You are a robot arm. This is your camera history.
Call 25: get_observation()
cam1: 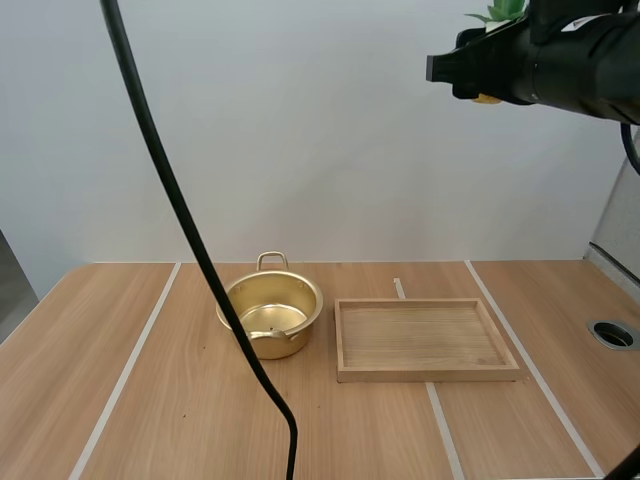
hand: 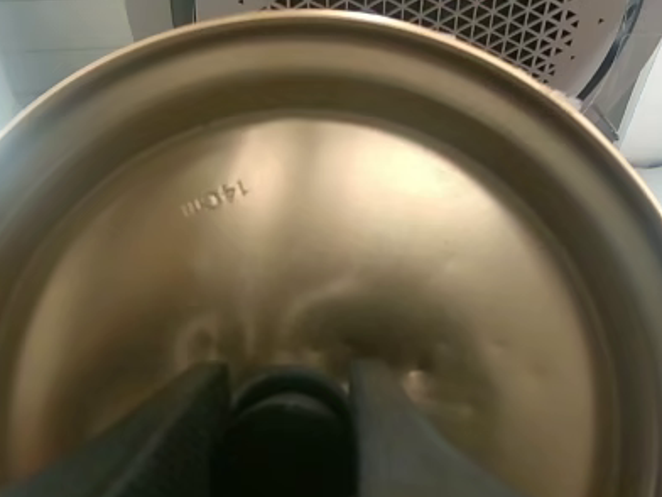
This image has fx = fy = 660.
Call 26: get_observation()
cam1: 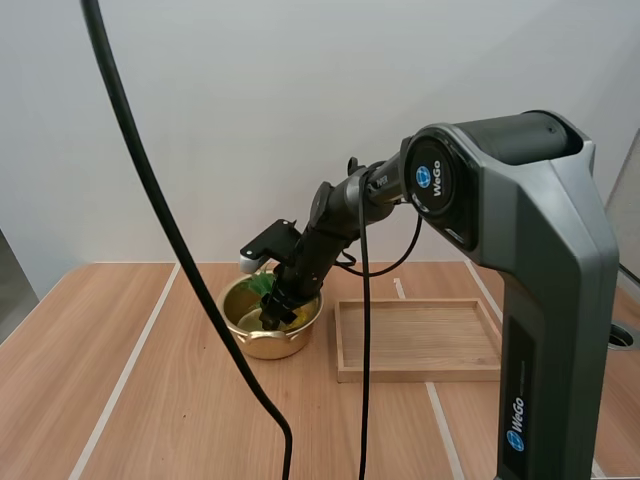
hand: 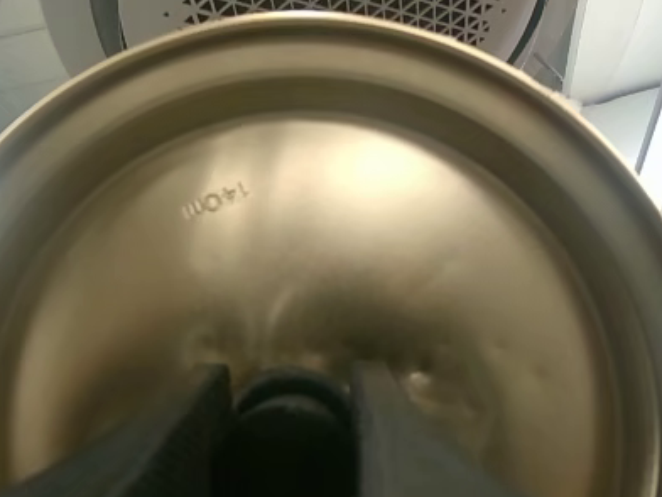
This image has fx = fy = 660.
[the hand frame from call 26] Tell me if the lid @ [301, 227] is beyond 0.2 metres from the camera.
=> nope
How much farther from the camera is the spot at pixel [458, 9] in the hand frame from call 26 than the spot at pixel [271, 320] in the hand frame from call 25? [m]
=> 1.009 metres
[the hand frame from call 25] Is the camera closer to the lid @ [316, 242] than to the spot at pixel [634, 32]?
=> yep
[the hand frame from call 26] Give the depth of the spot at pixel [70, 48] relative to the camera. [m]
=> 1.063 metres
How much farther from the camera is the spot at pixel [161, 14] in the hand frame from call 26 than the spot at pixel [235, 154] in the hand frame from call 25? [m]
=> 0.903 metres
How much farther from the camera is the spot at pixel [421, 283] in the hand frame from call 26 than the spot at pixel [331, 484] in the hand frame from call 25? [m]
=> 0.026 metres
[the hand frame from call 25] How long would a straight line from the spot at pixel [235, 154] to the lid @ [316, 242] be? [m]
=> 0.027 metres
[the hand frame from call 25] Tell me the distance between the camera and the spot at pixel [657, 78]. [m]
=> 1.244 metres
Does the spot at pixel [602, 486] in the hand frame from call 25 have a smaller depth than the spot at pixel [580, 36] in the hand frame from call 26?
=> yep
